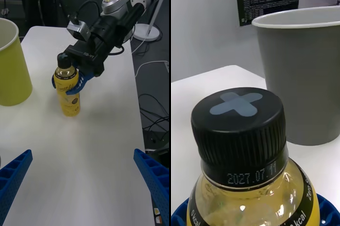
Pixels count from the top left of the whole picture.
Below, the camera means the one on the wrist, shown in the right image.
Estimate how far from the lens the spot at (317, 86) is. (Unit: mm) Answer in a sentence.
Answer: The spot at (317, 86) is at a depth of 306 millimetres.
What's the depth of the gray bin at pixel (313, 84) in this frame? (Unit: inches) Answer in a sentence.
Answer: Relative to the camera, the gray bin at pixel (313, 84) sits at a depth of 12.0 inches.
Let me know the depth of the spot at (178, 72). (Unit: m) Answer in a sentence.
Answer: From the viewpoint of this photo, the spot at (178, 72) is 1.580 metres away.
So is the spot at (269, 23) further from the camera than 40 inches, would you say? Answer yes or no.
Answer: No.
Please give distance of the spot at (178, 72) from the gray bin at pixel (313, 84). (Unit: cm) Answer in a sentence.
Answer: A string stretched from the spot at (178, 72) to the gray bin at pixel (313, 84) would measure 149.2 centimetres.
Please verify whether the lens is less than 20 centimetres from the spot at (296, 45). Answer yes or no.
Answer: No.
